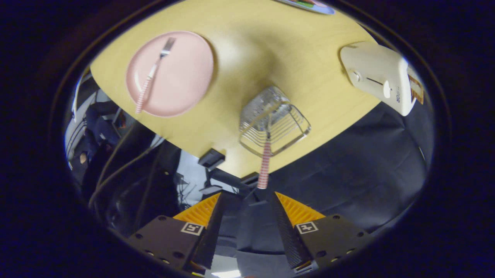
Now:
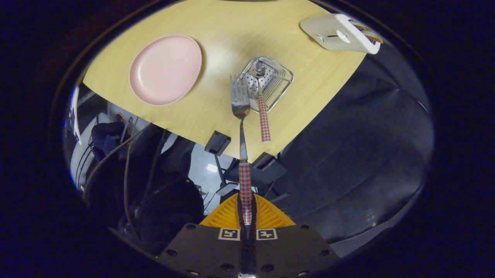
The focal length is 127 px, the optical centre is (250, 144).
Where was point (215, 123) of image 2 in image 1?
[213, 142]
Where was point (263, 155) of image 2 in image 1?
[253, 174]
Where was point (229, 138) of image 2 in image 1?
[223, 157]
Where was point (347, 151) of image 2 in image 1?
[333, 174]
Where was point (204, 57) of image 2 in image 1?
[217, 68]
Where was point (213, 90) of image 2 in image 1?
[219, 109]
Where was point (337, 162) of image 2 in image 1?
[320, 182]
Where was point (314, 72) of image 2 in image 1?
[330, 109]
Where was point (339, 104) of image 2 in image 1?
hidden
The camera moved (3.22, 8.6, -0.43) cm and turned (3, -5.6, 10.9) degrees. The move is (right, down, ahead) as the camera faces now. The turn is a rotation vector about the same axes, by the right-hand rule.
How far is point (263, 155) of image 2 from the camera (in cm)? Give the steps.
Match in image 1: (253, 174)
Lens distortion: too large to triangulate
Depth by eye ≈ 42.0 cm
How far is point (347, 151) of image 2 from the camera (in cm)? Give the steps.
Match in image 1: (333, 174)
Lens distortion: too large to triangulate
Depth by eye ≈ 53.5 cm
